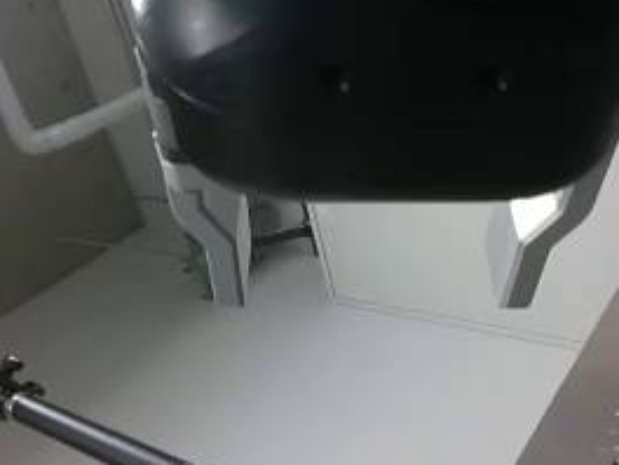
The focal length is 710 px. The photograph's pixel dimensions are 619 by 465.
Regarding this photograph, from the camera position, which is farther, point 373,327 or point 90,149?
point 90,149

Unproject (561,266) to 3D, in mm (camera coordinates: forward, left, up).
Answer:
(1569, -556, -75)

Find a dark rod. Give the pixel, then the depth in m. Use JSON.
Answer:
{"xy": [80, 445], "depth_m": 0.681}

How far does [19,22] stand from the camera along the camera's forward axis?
2469mm

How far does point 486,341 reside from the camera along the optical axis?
1.768 metres

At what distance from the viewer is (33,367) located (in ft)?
7.059

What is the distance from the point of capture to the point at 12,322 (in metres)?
2.453

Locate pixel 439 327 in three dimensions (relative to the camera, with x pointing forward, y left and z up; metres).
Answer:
(1.858, -0.341, -0.249)

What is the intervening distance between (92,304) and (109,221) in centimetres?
48.4

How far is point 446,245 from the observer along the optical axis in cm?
172.9

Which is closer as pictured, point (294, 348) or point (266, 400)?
point (266, 400)

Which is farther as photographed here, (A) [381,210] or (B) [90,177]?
(B) [90,177]

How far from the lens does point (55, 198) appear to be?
264.3 cm

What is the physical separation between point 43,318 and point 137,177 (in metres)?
0.667

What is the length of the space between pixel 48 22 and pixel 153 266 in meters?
0.937

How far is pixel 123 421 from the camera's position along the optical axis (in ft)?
5.969

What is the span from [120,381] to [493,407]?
1020mm

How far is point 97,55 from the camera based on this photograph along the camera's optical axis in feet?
8.531
